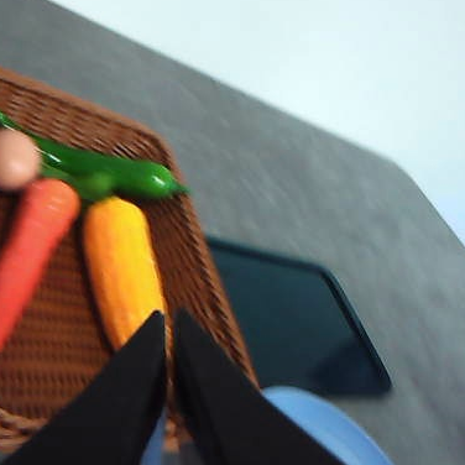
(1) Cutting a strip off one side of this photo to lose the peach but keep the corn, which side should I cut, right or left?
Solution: left
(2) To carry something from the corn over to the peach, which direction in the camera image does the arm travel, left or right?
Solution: left
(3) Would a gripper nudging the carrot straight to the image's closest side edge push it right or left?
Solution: left
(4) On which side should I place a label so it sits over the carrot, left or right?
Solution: left
